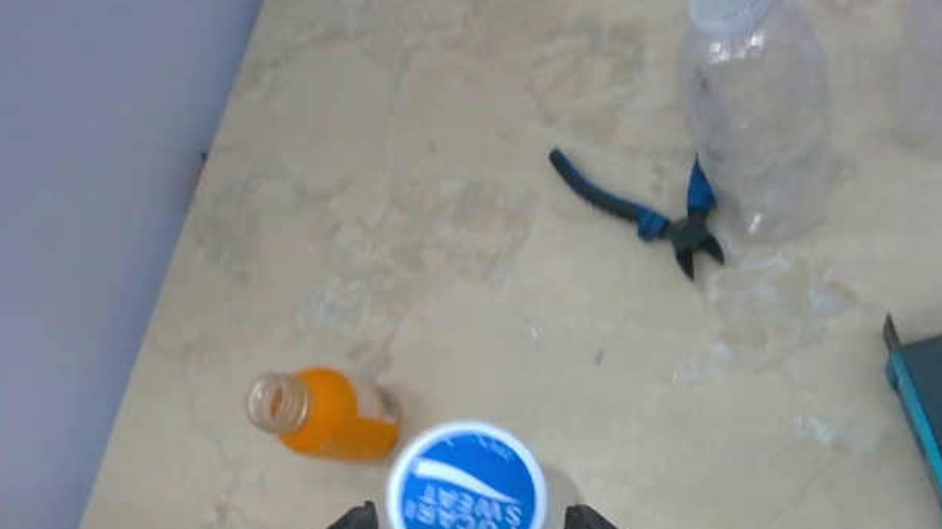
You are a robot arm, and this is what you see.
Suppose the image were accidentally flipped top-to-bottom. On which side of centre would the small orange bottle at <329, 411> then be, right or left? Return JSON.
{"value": "left"}
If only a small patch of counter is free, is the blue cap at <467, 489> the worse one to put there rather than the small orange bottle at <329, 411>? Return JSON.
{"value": "no"}
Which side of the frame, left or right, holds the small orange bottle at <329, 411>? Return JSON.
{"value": "left"}
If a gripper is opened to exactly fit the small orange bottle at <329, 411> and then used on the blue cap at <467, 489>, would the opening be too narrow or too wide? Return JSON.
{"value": "too wide"}
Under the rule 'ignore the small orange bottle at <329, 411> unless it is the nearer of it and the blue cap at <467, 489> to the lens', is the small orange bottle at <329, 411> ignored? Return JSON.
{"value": "yes"}
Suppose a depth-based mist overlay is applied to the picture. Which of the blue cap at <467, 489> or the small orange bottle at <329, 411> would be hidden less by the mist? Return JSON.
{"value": "the blue cap"}
